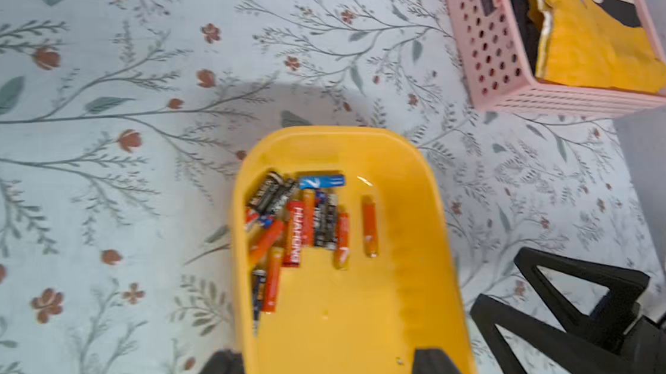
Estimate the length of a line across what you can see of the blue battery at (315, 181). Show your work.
Actual size ≈ 4.0 cm
Endpoints: (298, 181), (345, 181)
Apparent size = 345 - 298 = 47 px
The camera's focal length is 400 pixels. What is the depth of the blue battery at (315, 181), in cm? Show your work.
Depth = focal length * actual size / apparent size = 400 * 4.0 / 47 = 34.0 cm
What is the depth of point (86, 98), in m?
0.273
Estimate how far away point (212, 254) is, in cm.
28.3
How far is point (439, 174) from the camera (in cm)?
40.0
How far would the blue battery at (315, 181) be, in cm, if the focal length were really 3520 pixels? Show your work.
Depth = focal length * actual size / apparent size = 3520 * 4.0 / 47 = 299.6 cm
